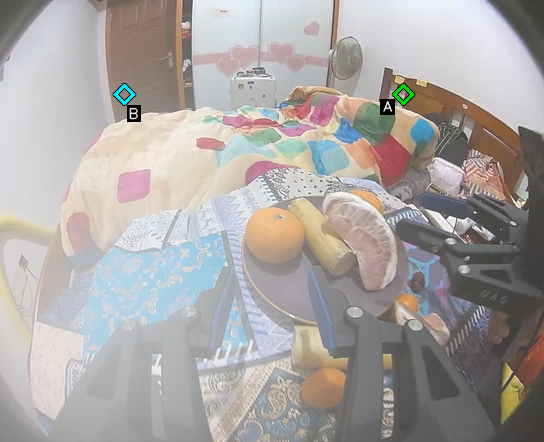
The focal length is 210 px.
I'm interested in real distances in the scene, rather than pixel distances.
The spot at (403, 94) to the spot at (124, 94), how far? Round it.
279 cm
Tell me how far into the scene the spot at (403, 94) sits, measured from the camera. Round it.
112 cm
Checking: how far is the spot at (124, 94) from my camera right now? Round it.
163 cm
